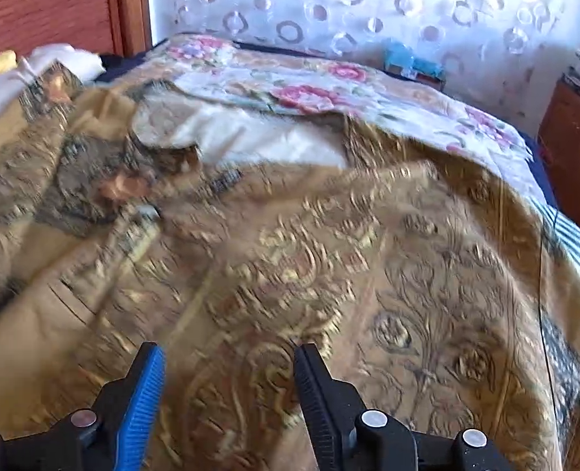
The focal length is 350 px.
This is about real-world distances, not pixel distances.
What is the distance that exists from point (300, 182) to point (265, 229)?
0.133 ft

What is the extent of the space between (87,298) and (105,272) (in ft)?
0.050

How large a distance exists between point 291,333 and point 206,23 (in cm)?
209.9

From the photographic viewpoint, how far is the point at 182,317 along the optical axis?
13.9 centimetres

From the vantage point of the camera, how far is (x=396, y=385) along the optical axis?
133 mm

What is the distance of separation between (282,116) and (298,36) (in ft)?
5.698

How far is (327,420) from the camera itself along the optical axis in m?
0.074

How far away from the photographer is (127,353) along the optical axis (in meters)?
0.124

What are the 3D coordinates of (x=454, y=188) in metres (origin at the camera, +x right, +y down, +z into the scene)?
(0.120, -0.036, 0.232)

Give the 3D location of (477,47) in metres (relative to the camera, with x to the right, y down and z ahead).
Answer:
(1.022, -0.982, 1.435)

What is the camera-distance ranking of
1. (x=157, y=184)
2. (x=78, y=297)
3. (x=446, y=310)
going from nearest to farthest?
(x=78, y=297) → (x=446, y=310) → (x=157, y=184)

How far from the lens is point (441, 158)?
0.793ft

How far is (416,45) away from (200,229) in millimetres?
1863

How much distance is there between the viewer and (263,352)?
134mm

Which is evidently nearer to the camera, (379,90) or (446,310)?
(446,310)

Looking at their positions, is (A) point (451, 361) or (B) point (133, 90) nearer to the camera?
(A) point (451, 361)

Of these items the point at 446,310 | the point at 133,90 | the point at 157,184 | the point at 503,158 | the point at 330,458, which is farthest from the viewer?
the point at 503,158

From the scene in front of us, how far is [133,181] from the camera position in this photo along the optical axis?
19.4cm

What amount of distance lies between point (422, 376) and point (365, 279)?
0.180 feet

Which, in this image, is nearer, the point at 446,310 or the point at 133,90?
the point at 446,310

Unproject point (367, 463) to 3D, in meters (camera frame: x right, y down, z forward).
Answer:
(0.019, 0.049, 0.063)

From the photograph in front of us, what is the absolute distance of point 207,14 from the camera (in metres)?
1.689

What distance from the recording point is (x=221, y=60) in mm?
1100
